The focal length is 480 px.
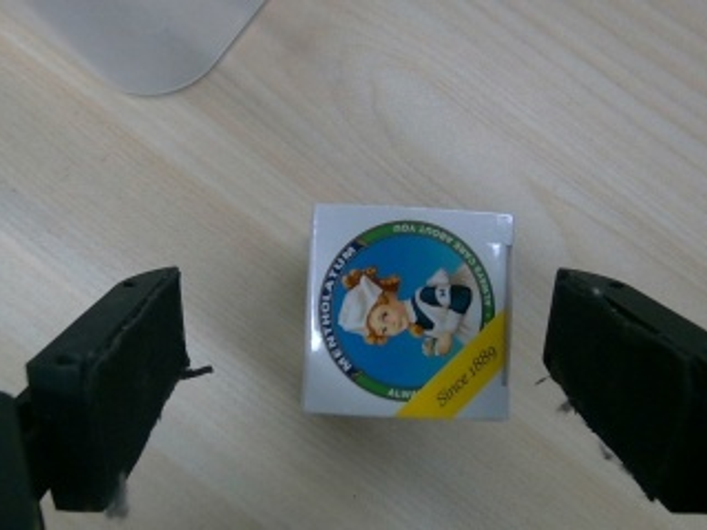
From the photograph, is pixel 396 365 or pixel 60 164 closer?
pixel 396 365

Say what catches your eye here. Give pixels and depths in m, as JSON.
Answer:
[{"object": "small white Mentholatum box", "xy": [409, 316], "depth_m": 0.101}]

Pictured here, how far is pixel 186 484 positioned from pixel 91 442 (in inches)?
4.24

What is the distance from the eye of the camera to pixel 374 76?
0.17 m

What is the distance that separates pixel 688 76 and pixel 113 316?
0.690ft

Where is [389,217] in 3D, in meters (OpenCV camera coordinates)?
(0.007, -0.010, 0.101)

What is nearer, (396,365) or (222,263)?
(396,365)

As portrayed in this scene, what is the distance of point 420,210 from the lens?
4.00 inches

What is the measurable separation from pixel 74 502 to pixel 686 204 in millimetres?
205

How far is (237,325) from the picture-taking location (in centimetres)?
16.2

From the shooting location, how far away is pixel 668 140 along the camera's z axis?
182mm

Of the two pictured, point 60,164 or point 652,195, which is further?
point 652,195

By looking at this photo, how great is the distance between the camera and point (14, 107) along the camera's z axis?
6.22 inches

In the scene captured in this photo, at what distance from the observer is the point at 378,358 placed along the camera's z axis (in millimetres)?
100

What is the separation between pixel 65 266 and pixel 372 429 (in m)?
0.12

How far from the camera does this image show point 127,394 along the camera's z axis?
7.2 centimetres

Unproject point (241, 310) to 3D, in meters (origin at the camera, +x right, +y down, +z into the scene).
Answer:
(-0.038, 0.015, 0.162)

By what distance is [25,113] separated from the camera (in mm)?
158
